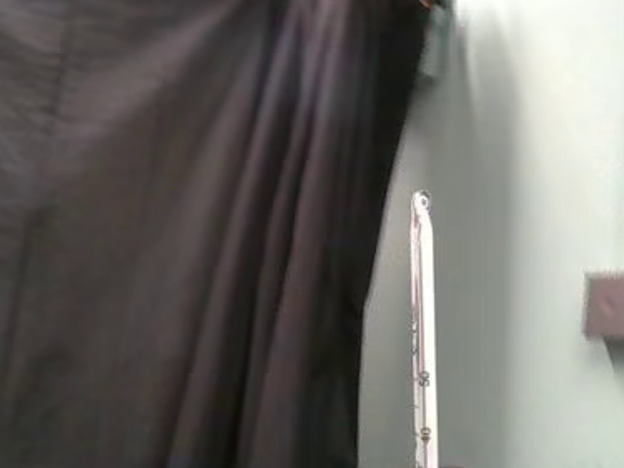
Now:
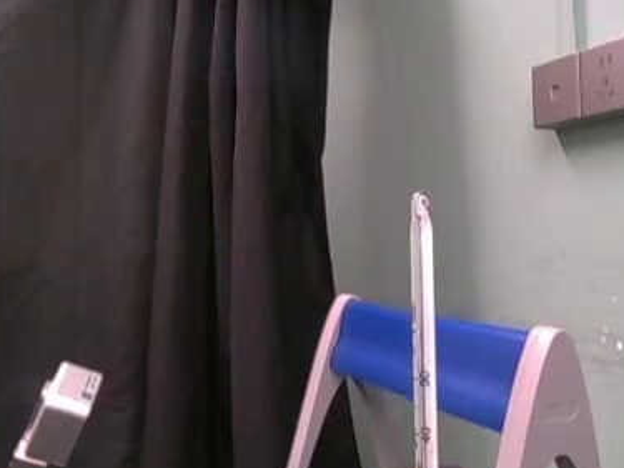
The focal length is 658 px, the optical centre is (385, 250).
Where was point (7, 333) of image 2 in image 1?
[26, 444]
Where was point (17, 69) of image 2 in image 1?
[90, 187]
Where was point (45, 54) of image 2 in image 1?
[119, 176]
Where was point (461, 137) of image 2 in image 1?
[507, 319]
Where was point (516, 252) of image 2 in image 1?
[550, 453]
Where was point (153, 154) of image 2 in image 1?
[203, 285]
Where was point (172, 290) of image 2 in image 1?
[196, 430]
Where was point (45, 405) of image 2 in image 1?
out of view
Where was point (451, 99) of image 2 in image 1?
[502, 278]
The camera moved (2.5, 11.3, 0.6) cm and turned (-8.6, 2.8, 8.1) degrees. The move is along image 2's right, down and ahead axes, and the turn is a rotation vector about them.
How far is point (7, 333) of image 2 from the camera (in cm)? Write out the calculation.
Match in image 1: (26, 444)
Lens distortion: small
With the camera's turn undone = (26, 444) rotated by (8.6, -2.8, -8.1) degrees = (22, 394)
Disparity in y = 394 - 333 = 61 px
Pixels from centre = 394 - 250 = 144 px
Depth = (focal length × move down - pixels from centre × move ahead) / disparity = (658 × 11.3 - 144 × 0.6) / 61 = (7435.4 - 86.4) / 61 = 7349 / 61 = 120.5 cm
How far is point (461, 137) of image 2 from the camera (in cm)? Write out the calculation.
Match in image 1: (507, 319)
Lens distortion: small
With the camera's turn undone = (507, 319) rotated by (8.6, -2.8, -8.1) degrees = (475, 205)
Disparity in y = 205 - 137 = 68 px
Pixels from centre = 205 - 250 = -45 px
Depth = (focal length × move down - pixels from centre × move ahead) / disparity = (658 × 11.3 - (-45) × 0.6) / 68 = (7435.4 - (-27)) / 68 = 7462.4 / 68 = 109.7 cm
